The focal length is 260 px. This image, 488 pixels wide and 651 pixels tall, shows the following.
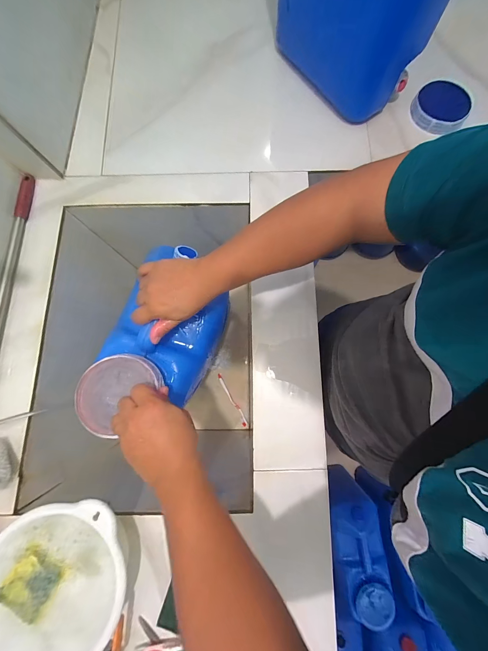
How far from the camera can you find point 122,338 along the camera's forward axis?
0.47 meters

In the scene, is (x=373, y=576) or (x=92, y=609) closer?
(x=92, y=609)

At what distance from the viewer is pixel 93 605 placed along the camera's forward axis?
40.5cm

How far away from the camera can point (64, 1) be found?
0.56 meters

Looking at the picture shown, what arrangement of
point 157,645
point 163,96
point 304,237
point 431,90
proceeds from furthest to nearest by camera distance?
point 163,96
point 431,90
point 157,645
point 304,237

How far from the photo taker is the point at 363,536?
2.820 ft

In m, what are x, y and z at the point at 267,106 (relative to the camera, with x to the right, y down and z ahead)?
(0.063, -0.557, 0.636)

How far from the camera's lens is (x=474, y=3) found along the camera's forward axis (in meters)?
0.65

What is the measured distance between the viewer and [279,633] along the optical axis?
21.9 centimetres

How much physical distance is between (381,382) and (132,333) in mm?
395

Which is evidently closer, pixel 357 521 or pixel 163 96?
pixel 163 96

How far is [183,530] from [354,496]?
2.751 ft

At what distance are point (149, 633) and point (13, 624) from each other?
0.613ft

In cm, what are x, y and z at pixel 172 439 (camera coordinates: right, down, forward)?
(-8.5, 13.8, 34.2)

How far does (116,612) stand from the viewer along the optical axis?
0.40 m

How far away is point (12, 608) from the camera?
403 millimetres

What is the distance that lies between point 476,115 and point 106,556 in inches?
53.05

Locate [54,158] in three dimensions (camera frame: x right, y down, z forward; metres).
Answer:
(-0.406, -0.365, 0.581)

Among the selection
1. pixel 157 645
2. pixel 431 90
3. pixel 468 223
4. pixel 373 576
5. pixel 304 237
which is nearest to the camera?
pixel 468 223

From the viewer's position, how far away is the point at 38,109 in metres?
0.55

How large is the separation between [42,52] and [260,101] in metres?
0.48

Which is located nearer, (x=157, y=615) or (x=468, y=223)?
(x=468, y=223)

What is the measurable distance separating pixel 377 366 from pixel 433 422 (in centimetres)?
8.8
